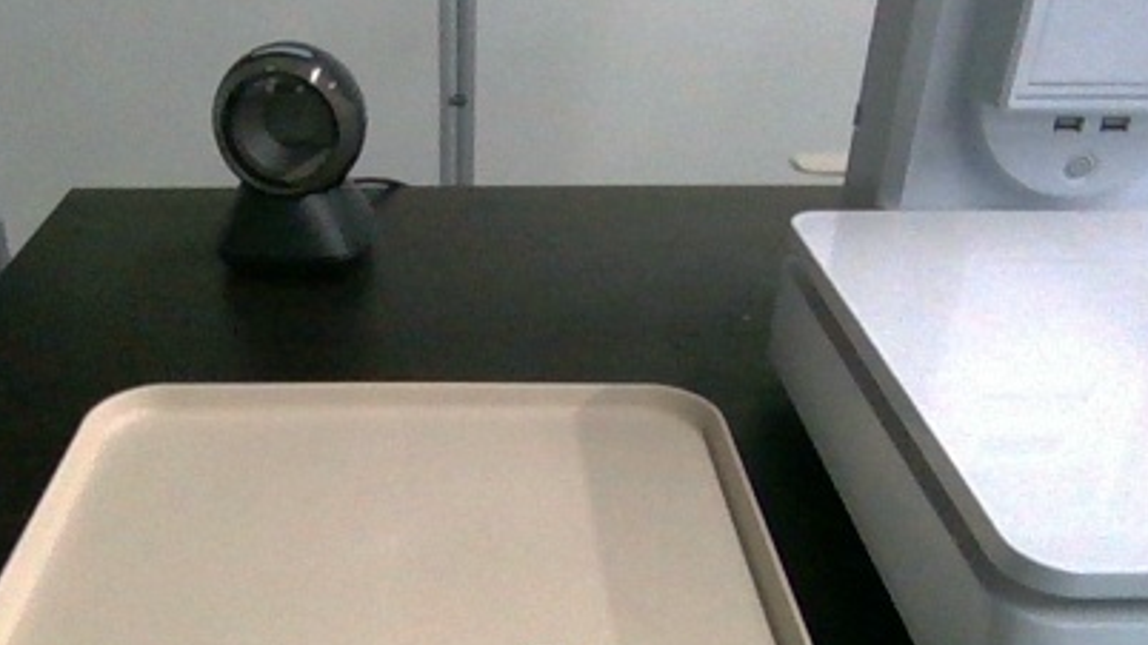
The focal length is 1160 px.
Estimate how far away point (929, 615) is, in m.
0.38
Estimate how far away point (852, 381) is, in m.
0.46
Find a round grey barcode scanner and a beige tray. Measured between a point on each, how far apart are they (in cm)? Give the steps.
Round grey barcode scanner: pixel (287, 104), depth ~ 68.1 cm
Beige tray: pixel (241, 549), depth ~ 47.9 cm
Offset in the image plane ~ 24.3 cm
Depth offset = 68.1 - 47.9 = 20.2 cm
Straight-line distance = sqrt(offset in the image plane**2 + depth offset**2) = sqrt(24.3**2 + 20.2**2) = 31.6 cm
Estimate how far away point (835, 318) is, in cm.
48.2
